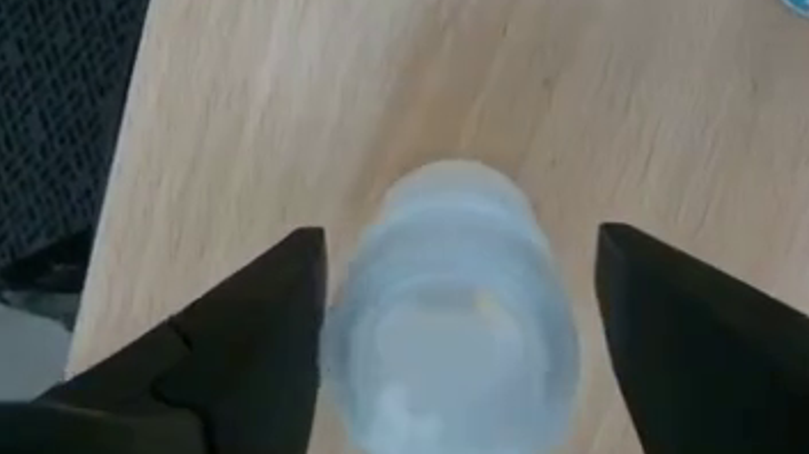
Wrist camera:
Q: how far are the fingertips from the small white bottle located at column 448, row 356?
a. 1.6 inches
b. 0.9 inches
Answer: b
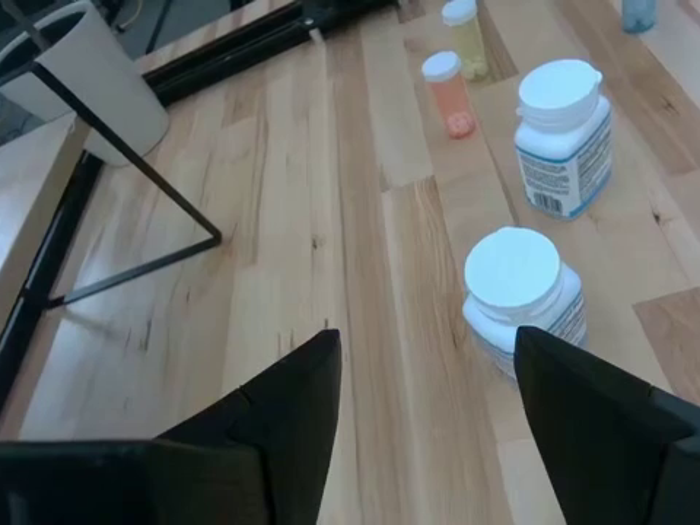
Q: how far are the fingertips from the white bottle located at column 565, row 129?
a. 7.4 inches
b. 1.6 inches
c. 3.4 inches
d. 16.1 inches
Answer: a
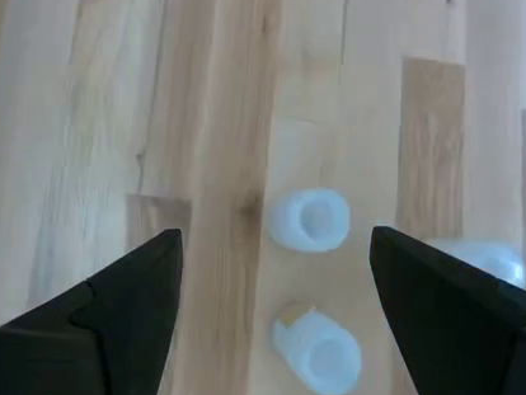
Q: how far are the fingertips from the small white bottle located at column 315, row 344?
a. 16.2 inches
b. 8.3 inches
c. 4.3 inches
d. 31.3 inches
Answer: c
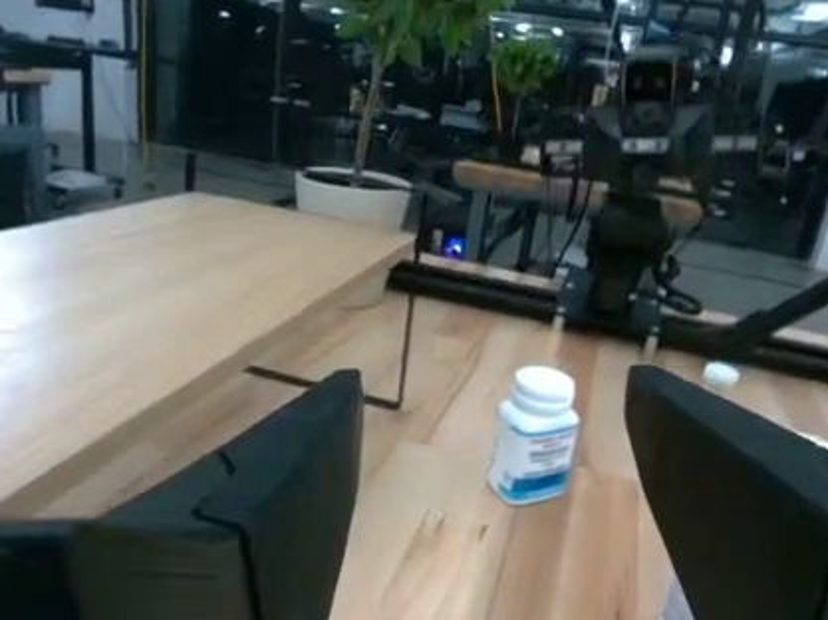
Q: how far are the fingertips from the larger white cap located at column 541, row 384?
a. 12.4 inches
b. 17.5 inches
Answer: a
